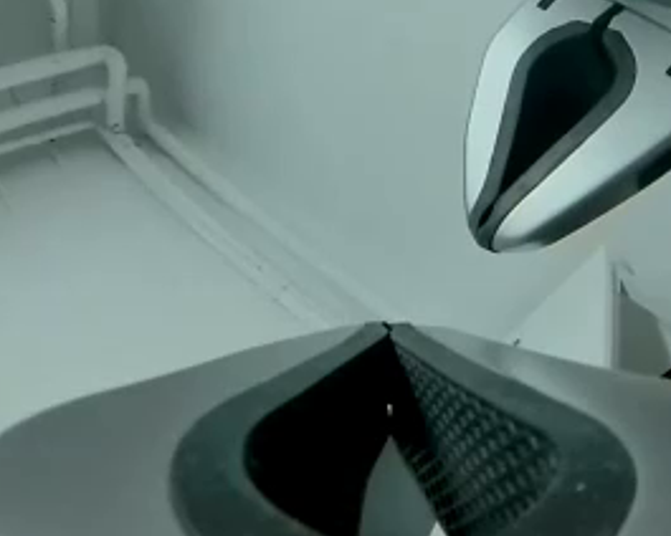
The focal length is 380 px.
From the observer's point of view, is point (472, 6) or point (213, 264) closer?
point (472, 6)

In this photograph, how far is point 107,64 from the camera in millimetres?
1379

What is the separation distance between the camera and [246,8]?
1251mm

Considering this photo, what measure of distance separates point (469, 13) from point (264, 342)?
126.0 centimetres

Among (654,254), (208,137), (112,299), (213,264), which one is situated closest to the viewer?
(654,254)

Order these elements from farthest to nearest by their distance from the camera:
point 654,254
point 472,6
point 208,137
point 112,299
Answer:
point 208,137 → point 112,299 → point 654,254 → point 472,6

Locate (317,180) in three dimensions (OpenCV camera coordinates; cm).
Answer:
(-7.3, -33.4, 147.3)

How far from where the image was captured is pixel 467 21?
0.888 meters

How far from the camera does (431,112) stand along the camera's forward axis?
1098 millimetres

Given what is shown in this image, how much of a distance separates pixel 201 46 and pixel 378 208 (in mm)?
1078

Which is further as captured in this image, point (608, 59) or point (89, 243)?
point (89, 243)

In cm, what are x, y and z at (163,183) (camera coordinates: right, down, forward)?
(-73.3, -32.3, 155.1)

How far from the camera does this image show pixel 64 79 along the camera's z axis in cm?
149.4

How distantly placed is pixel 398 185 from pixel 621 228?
2.435 feet

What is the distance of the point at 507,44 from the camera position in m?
0.124

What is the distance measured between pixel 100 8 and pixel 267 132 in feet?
4.708

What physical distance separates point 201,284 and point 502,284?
107.1 centimetres

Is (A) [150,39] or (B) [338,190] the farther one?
(A) [150,39]

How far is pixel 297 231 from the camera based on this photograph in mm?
1634

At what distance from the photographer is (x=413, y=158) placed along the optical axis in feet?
3.977

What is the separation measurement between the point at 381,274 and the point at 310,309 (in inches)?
12.26

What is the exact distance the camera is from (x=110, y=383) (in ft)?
3.752

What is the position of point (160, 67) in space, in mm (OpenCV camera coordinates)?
(-922, -953, 1685)
